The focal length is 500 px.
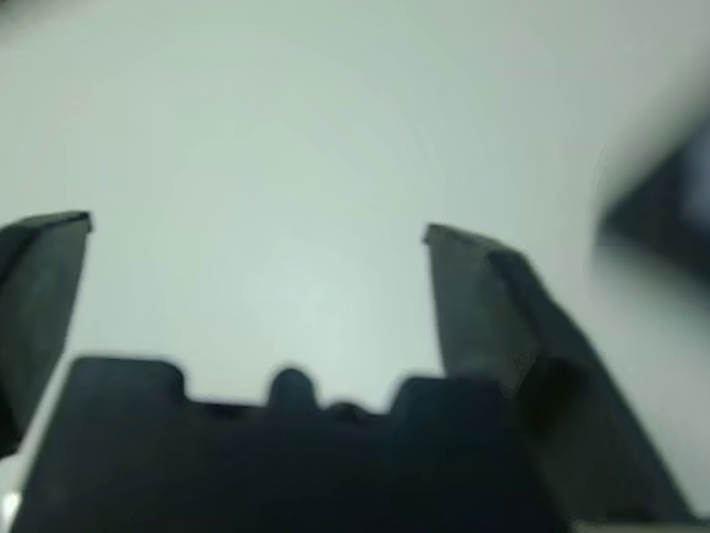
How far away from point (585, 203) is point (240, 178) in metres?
0.16

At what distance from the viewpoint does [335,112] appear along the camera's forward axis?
28.7 centimetres

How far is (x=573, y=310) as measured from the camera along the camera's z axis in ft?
0.67

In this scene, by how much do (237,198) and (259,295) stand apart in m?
0.07

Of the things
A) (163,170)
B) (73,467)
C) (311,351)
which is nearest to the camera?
(73,467)

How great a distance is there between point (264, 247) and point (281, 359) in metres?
0.06

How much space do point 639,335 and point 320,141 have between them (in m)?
0.17

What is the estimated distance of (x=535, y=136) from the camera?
0.850 feet

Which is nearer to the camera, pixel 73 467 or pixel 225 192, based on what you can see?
pixel 73 467

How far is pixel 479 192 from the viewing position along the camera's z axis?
0.796 ft

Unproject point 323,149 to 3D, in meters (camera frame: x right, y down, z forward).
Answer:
(-0.017, -0.063, 0.271)

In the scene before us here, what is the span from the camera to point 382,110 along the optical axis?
283 millimetres

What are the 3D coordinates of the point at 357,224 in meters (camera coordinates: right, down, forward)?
(0.001, -0.020, 0.238)

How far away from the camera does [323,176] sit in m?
0.26

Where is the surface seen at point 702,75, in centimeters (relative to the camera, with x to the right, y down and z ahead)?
(16.1, -9.0, 27.1)

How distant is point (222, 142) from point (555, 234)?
0.18 meters

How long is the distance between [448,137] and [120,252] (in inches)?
6.95

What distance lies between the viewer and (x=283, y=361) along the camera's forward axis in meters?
0.20

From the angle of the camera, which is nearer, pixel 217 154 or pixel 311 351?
pixel 311 351

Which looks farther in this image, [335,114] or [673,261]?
[335,114]

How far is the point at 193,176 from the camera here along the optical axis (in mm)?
271

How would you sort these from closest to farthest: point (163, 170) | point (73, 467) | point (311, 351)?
1. point (73, 467)
2. point (311, 351)
3. point (163, 170)

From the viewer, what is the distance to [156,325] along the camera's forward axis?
0.21 meters
